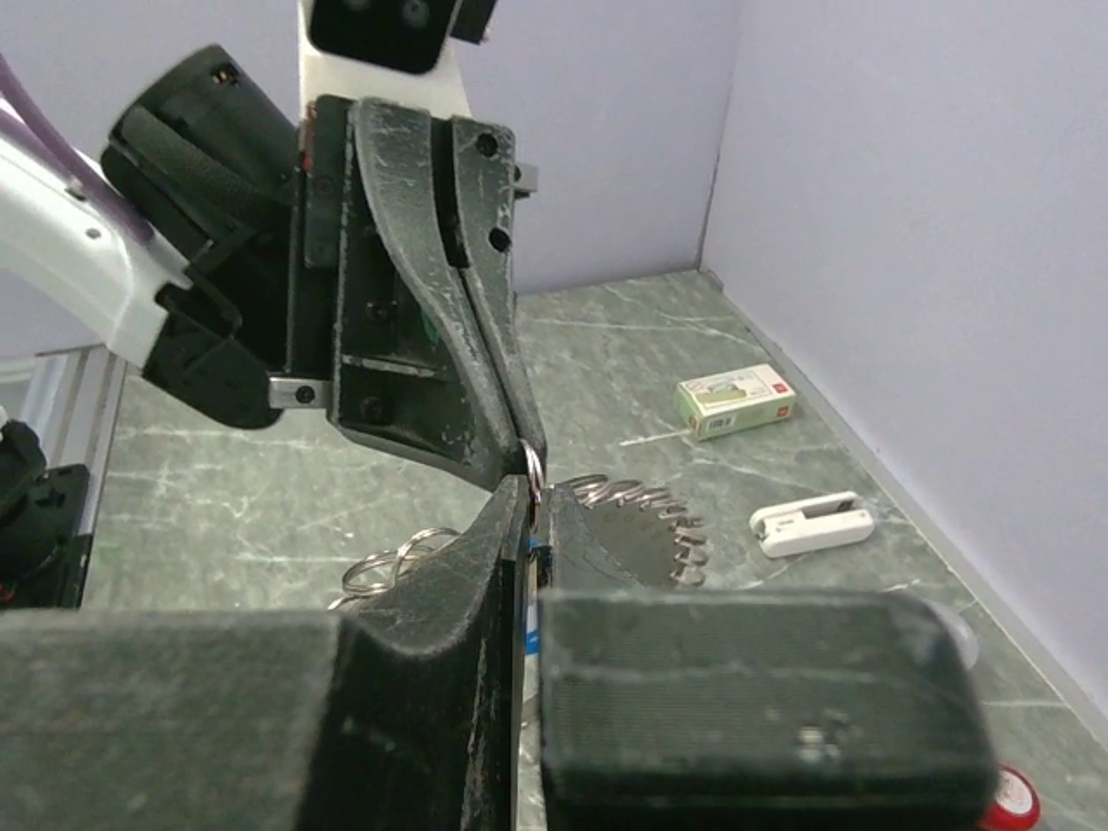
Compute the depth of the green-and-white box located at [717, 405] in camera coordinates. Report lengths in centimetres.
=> 68.1 centimetres.
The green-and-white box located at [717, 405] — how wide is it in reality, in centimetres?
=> 6.0 centimetres.
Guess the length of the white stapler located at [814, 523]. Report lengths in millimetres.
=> 104 millimetres.
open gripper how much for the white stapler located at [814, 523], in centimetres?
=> 4.5 centimetres.
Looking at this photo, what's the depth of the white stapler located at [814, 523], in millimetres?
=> 588 millimetres.
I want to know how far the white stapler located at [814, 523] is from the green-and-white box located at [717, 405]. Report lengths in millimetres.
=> 152 millimetres.
